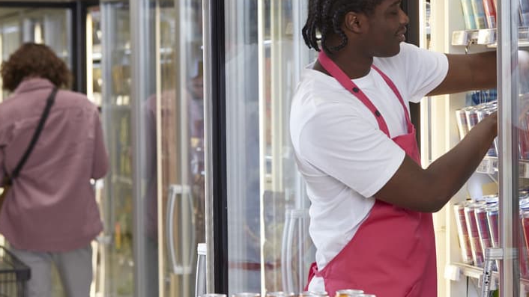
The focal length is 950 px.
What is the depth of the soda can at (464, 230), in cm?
350.8
